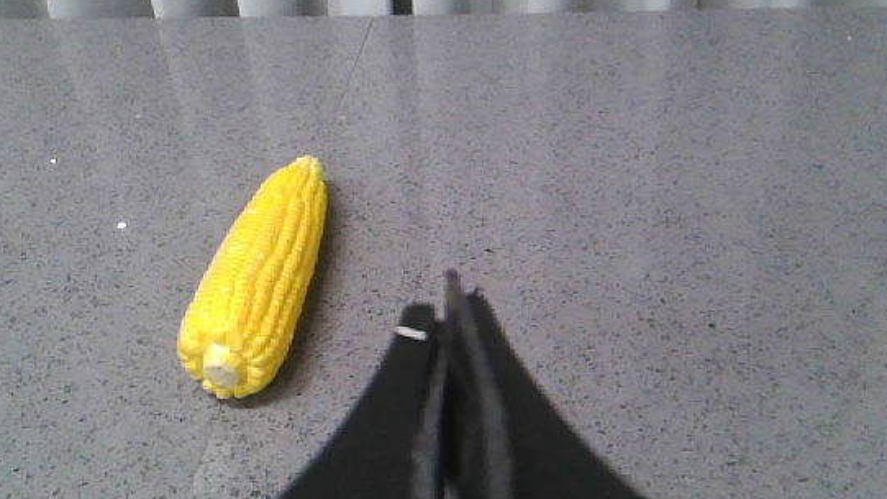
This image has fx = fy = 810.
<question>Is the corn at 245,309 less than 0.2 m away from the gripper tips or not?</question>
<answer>no</answer>
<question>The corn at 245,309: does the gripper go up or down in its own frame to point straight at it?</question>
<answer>down</answer>
